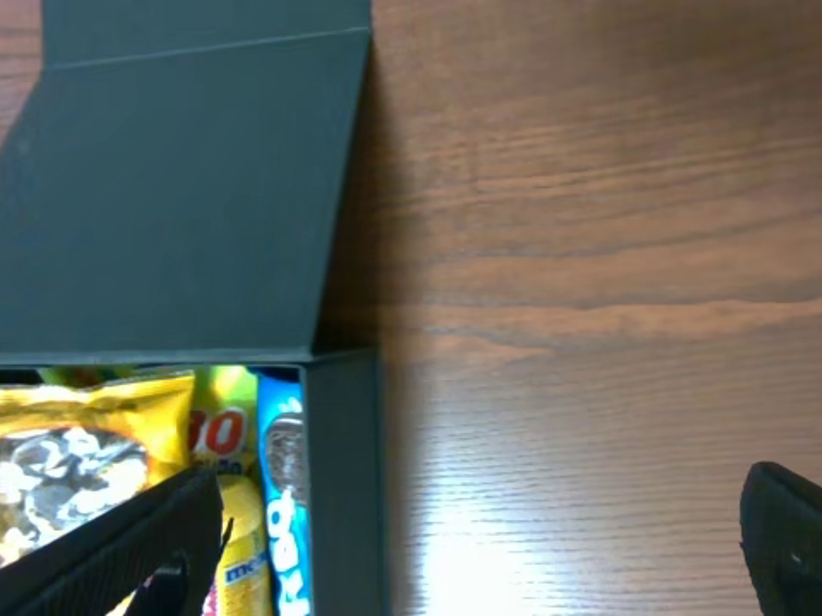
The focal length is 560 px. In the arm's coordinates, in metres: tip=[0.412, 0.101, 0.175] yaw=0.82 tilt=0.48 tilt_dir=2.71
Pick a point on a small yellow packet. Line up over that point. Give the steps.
Small yellow packet: pixel (57, 450)
Going straight down, the gripper lands at: (534, 387)
Gap right in the image: about -0.218 m
Gap up in the image: about -0.029 m
Image right, in the arm's axes = (cos(yaw), sin(yaw)) = (cos(0.82), sin(0.82)) = (0.682, 0.731)
Image up, in the arm's axes = (-sin(yaw), cos(yaw)) = (-0.731, 0.682)
Move = gap right * image right + gap up * image up = -0.218 * (0.682, 0.731) + (-0.029) * (-0.731, 0.682) = (-0.127, -0.179) m
Target = tip + move = (0.412, 0.101) + (-0.127, -0.179) = (0.285, -0.078) m
Length of the move = sqrt((-0.127)^2 + (-0.179)^2) = 0.219 m
Already lined up (within 0.02 m)? 0.219 >= 0.02, so no
